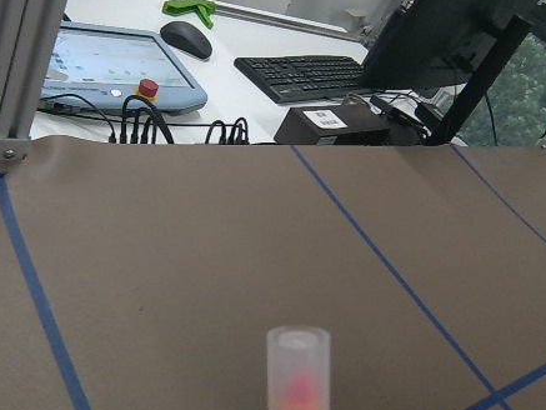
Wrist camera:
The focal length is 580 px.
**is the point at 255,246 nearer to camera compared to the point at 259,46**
Yep

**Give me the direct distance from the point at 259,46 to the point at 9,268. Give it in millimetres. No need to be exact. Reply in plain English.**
Roughly 890 millimetres.

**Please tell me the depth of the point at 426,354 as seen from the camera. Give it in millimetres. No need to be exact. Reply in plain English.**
The point at 426,354 sits about 582 millimetres away.

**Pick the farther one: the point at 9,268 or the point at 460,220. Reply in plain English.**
The point at 460,220 is farther.

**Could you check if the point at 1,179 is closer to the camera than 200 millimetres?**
Nope

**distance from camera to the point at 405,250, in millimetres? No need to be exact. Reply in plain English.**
The point at 405,250 sits about 701 millimetres away.

